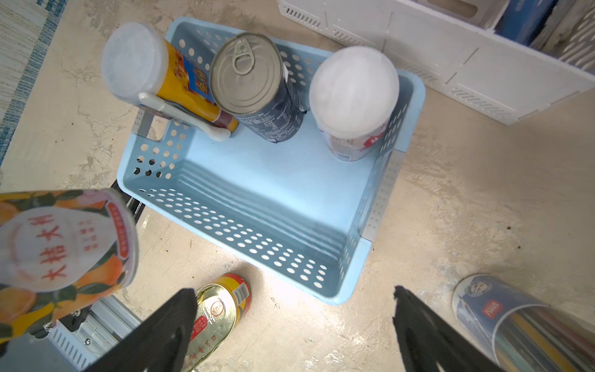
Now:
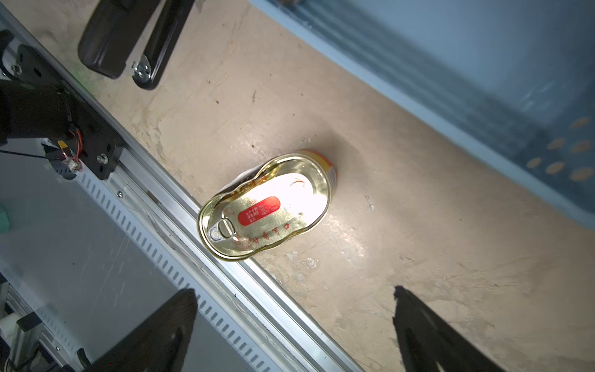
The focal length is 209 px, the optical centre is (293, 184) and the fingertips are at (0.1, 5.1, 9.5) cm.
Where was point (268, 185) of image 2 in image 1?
[198, 308]
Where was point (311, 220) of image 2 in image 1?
[228, 329]
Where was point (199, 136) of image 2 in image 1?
[155, 277]
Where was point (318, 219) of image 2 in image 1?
[231, 327]
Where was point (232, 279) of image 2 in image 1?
out of view
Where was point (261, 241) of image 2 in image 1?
[198, 355]
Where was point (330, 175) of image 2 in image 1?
[237, 292]
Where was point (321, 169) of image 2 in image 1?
[229, 290]
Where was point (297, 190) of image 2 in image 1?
[216, 308]
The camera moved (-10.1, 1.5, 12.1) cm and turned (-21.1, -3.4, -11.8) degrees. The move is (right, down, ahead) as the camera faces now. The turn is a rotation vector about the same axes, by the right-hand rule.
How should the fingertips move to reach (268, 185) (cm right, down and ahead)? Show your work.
In image 1: (198, 308)
Lens distortion: small
Without the rotation = (198, 308) rotated by (21.1, 3.4, 11.8) degrees = (210, 201)
Parallax in x = 210 - 268 = -58 px
Pixels from centre = 210 - 293 = -83 px
Depth = (focal length * move right - pixels from centre * move ahead) / parallax = (209 * (-10.1) - (-83) * 12.1) / (-58) = (-2110.9 - (-1004.3)) / (-58) = -1106.6 / (-58) = 19.1 cm
Right of the camera = (x - centre x) * depth / focal length = (268 - 293) * 19.1 / 209 = -2.3 cm
Down from the camera = (y - centre y) * depth / focal length = (185 - 184) * 19.1 / 209 = 0.1 cm
From the fingertips = (right, down, depth) - fingertips = (-2.3, 0.1, 19.1) - (0.1, 5.1, 9.5) = (-2.4, -5.0, 9.6) cm
Between the fingers? no
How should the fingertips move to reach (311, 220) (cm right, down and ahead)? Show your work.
In image 1: (228, 329)
Lens distortion: small
Without the rotation = (228, 329) rotated by (21.1, 3.4, 11.8) degrees = (233, 222)
Parallax in x = 233 - 311 = -78 px
Pixels from centre = 233 - 293 = -60 px
Depth = (focal length * move right - pixels from centre * move ahead) / parallax = (209 * (-10.1) - (-60) * 12.1) / (-78) = (-2110.9 - (-726)) / (-78) = -1384.9 / (-78) = 17.8 cm
Right of the camera ~ 1.5 cm
Down from the camera ~ 2.9 cm
From the fingertips = (right, down, depth) - fingertips = (1.5, 2.9, 17.8) - (0.1, 5.1, 9.5) = (1.4, -2.2, 8.3) cm
Between the fingers? no
